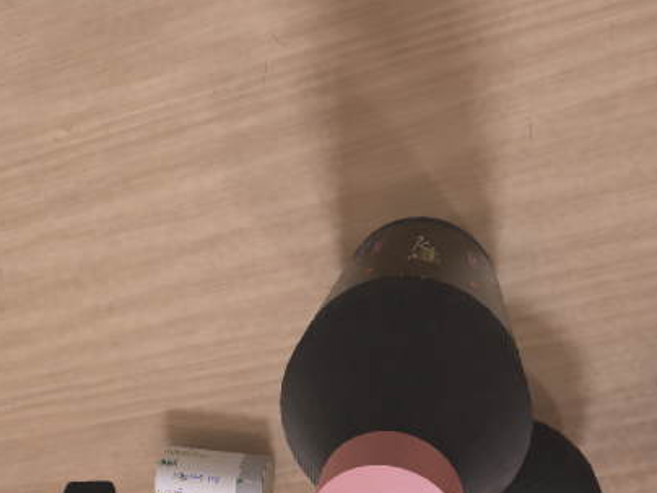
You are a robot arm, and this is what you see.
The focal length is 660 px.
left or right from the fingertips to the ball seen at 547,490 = right
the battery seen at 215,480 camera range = 0.29 m
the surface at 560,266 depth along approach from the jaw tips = 0.15 m
